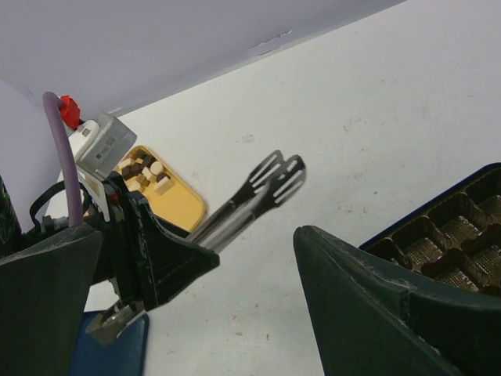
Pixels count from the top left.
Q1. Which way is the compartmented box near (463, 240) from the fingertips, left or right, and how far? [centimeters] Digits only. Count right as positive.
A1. 26.7

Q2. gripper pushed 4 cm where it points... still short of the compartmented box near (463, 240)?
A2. Yes.

